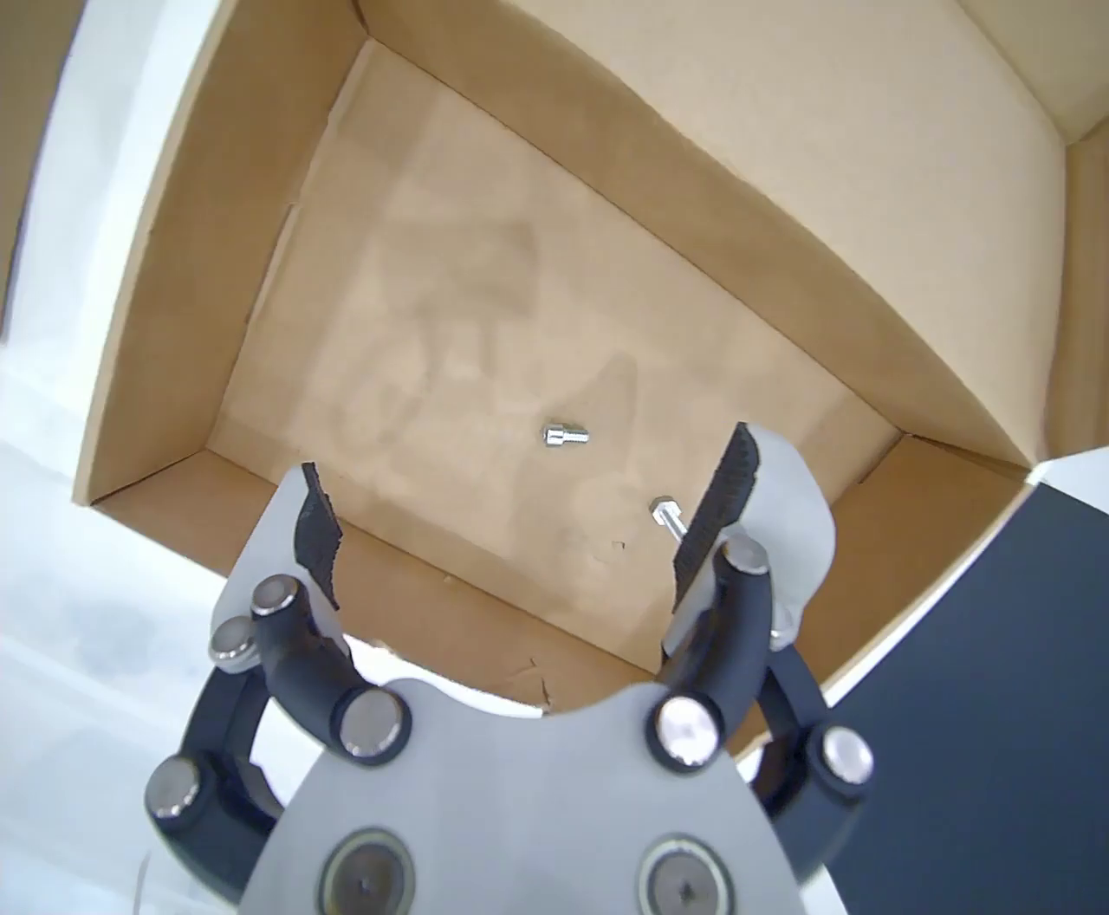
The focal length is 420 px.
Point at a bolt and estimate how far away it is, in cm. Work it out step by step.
Location: (556, 433)
Endpoints: (543, 435), (588, 435)
Size in the image = 588 − 543 = 45 px
Physical size ≈ 2.2 cm
Depth = focal length × physical size ÷ size in the image = 420 × 2.2 ÷ 45 = 20.5 cm
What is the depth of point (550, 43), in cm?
10.7
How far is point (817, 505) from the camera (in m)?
0.086
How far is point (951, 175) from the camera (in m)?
0.142
